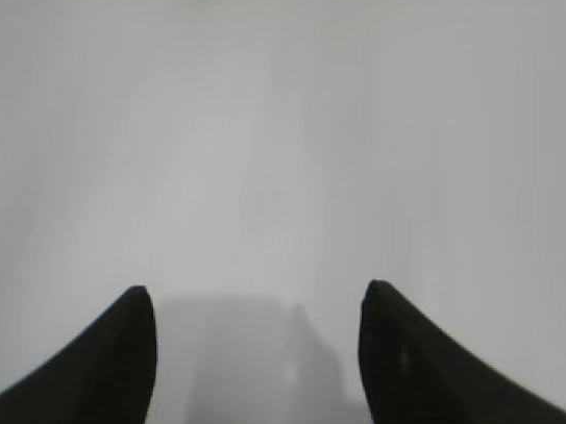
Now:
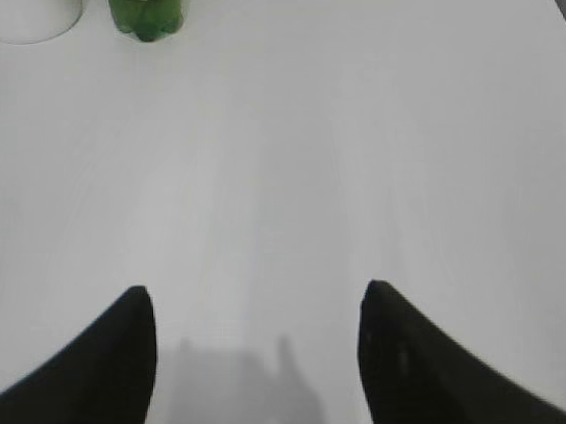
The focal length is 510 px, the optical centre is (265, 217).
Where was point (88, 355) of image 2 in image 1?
on the gripper
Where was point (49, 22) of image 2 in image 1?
out of view
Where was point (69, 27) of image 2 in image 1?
out of view
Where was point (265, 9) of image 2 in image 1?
out of view
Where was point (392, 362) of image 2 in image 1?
on the gripper
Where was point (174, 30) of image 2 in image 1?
out of view
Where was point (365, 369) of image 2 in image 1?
on the gripper
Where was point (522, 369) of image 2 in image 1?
out of view
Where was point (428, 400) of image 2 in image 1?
on the gripper
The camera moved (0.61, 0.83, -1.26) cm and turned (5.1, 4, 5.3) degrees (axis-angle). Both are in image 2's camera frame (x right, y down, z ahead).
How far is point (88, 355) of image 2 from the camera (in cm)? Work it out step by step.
Same point in image 1: it moves with the camera, so can't triangulate
Estimated depth ≈ 8.7 cm
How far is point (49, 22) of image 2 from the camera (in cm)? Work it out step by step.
Same point in image 1: out of view, so can't triangulate
Estimated depth ≈ 38.3 cm
